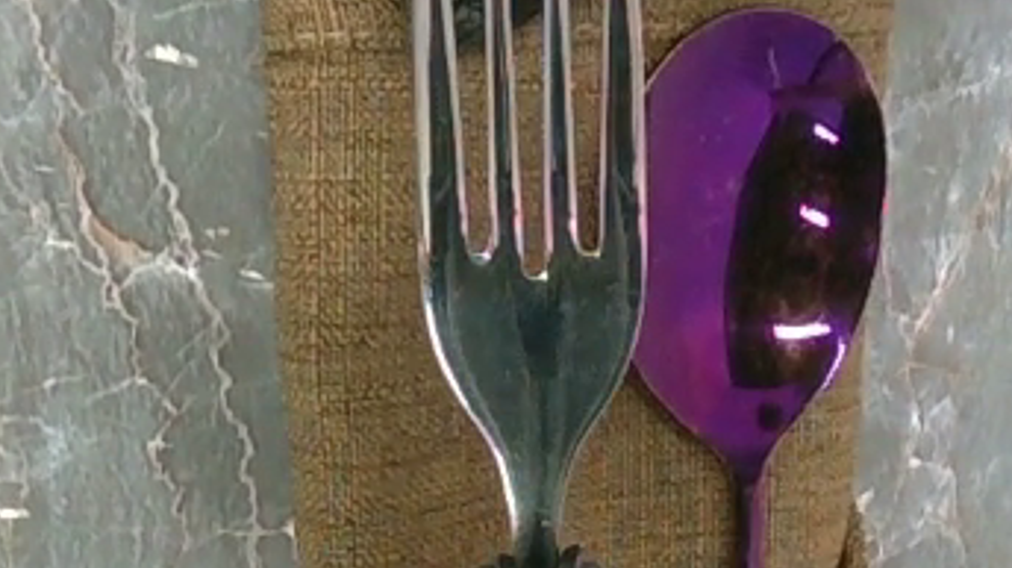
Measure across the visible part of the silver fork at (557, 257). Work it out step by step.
Physical span ≈ 2.2 cm
Endpoints: (421, 264), (642, 254)
Apparent span = √((642 - 421)² + (264 - 254)²) = 221 px
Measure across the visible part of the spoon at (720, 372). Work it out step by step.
Physical span ≈ 2.6 cm
Endpoints: (636, 368), (830, 378)
Apparent span = √((830 - 636)² + (378 - 368)²) = 194 px
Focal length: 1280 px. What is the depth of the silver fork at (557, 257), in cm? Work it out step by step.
Depth = focal length · physical span / apparent span = 1280 · 2.2 / 221 = 12.7 cm
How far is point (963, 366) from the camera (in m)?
0.212
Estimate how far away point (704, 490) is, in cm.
17.0
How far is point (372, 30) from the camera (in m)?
0.141
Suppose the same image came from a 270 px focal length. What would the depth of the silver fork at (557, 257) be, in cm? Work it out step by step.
Depth = focal length · physical span / apparent span = 270 · 2.2 / 221 = 2.7 cm
